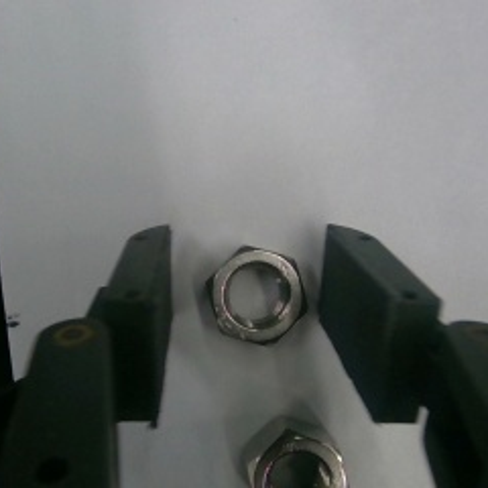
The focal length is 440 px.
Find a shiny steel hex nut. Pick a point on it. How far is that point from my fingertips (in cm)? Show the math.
Where the fingertips would meet: at (241, 269), depth: about 11.2 cm
Shiny steel hex nut: at (263, 330), depth: about 9.8 cm
Ahead = object depth - fingertip depth = 9.8 - 11.2 = -1.4 cm
Right of the fingertips: about 0.4 cm
Down from the fingertips: about 1.3 cm
Distance = sqrt(ahead^2 + right^2 + down^2) = sqrt((-1.4)^2 + 0.4^2 + 1.3^2) = 2.0 cm
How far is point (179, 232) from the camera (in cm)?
11.3
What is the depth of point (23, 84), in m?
0.116
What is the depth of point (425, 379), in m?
0.067
